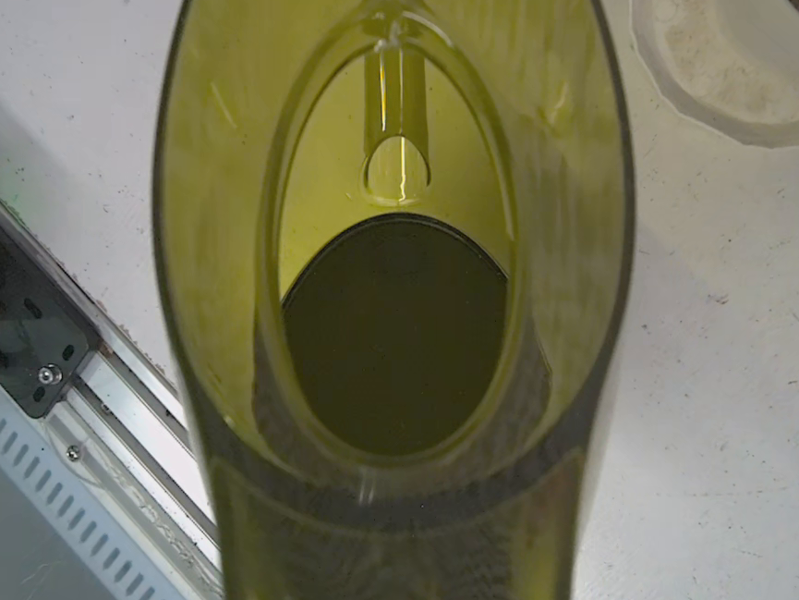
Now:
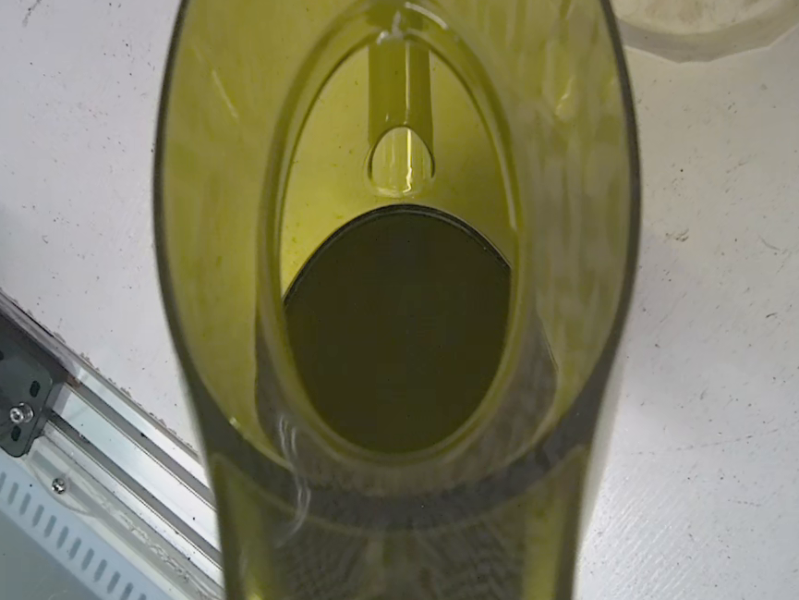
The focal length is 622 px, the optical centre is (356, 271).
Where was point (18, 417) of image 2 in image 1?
[47, 378]
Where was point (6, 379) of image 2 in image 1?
[40, 338]
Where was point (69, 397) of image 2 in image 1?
[99, 365]
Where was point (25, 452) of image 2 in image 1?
[43, 414]
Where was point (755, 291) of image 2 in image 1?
[780, 359]
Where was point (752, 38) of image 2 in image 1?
out of view
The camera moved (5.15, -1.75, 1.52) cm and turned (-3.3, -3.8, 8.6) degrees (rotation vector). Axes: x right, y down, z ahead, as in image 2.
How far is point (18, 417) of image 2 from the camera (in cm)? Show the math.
Same point in image 1: (47, 378)
Lens distortion: small, but non-square pixels can throw off triangulation
Depth ≈ 36.9 cm
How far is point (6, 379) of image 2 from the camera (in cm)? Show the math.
Same point in image 1: (40, 338)
Lens distortion: small
With the camera's turn undone = (40, 338) rotated by (3.3, 3.8, -8.6) degrees = (102, 342)
Parallax in x = 102 - 6 = 96 px
Pixels from centre = 102 - 356 = -254 px
Depth = (focal length * move right - pixels from centre * move ahead) / parallax = (622 * 5.15 - (-254) * 1.52) / 96 = (3203.3 - (-386.08)) / 96 = 3589.38 / 96 = 37.4 cm
